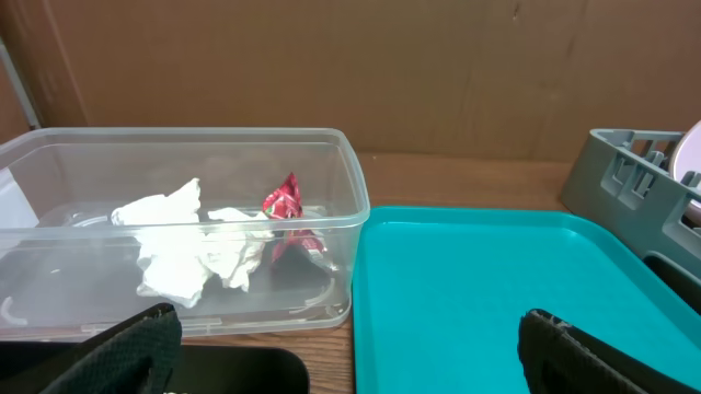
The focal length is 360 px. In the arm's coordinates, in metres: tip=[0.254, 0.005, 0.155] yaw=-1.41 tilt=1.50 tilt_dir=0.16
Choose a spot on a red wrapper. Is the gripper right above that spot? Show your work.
Red wrapper: pixel (283, 201)
Going straight down, the gripper lands: below the picture
Error right in the picture ≈ -0.067 m
Error up in the picture ≈ 0.274 m
Picture right, in the arm's axes = (cos(yaw), sin(yaw)) = (cos(-1.41), sin(-1.41)) = (0.160, -0.987)
Picture up, in the arm's axes = (-sin(yaw), cos(yaw)) = (0.987, 0.160)
Move = error right × picture right + error up × picture up = -0.067 × (0.160, -0.987) + 0.274 × (0.987, 0.160) = (0.260, 0.110) m
New position = tip + move = (0.254, 0.005) + (0.260, 0.110) = (0.514, 0.115) m
Distance to move = √(0.260² + 0.110²) = 0.282 m
Lined up (within 0.02 m)? 0.282 ≥ 0.02, so no
